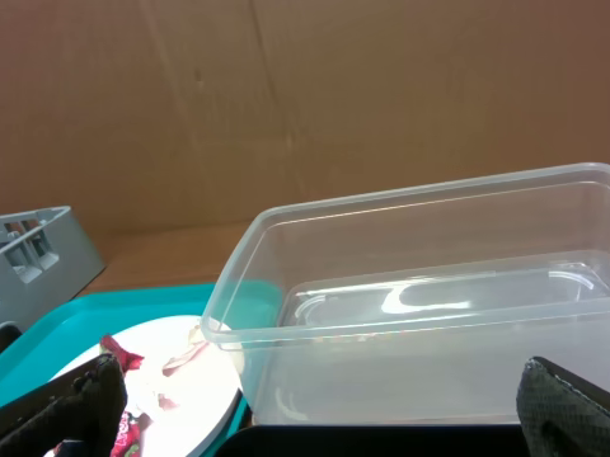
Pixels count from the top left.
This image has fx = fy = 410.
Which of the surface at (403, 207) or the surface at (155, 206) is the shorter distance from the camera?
The surface at (403, 207) sits closer.
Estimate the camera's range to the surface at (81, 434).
8.3 cm, roughly.
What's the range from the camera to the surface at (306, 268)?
42.9 cm.
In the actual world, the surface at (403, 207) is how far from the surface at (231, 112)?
32.6 cm or so.
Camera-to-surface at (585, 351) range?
22.8 cm from the camera.
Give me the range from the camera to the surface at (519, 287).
Depth: 37.4 cm.
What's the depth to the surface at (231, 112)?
Roughly 59.9 cm.
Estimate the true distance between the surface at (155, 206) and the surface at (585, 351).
Best guess: 63.4 cm.
